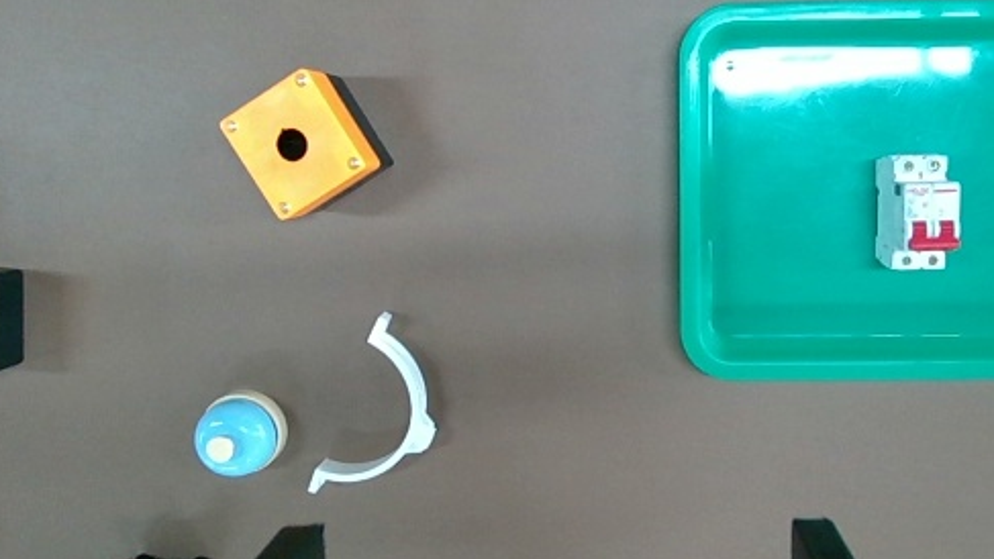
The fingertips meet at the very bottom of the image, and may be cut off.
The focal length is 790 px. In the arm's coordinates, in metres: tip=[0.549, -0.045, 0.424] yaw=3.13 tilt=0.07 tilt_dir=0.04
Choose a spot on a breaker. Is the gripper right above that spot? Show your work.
Breaker: at (917, 235)
Where the gripper would land: (628, 259)
Gap right in the image ≈ 0.188 m
Gap up in the image ≈ 0.025 m
Image right, in the arm's axes = (cos(yaw), sin(yaw)) = (cos(3.13), sin(3.13)) = (-1.000, 0.012)
Image up, in the arm's axes = (-sin(yaw), cos(yaw)) = (-0.012, -1.000)
Move = gap right × image right + gap up × image up = 0.188 × (-1.000, 0.012) + 0.025 × (-0.012, -1.000) = (-0.188, -0.023) m
New position = tip + move = (0.549, -0.045) + (-0.188, -0.023) = (0.361, -0.068) m
Distance to move = √((-0.188)² + (-0.023)²) = 0.189 m
Lined up (within 0.02 m)? 0.189 ≥ 0.02, so no
